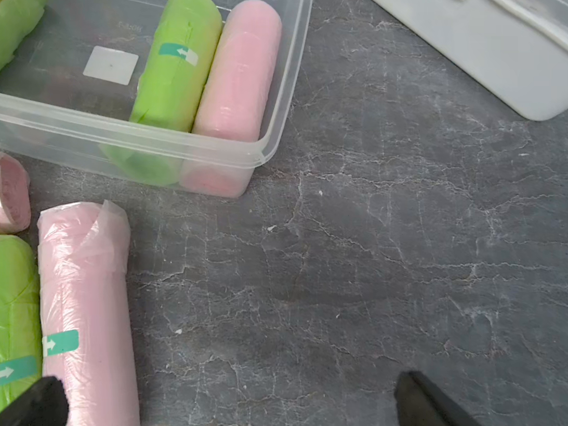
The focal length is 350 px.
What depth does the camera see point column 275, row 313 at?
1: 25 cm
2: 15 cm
1
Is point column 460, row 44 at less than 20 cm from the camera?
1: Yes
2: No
2
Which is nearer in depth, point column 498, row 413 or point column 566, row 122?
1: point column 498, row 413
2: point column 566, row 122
1
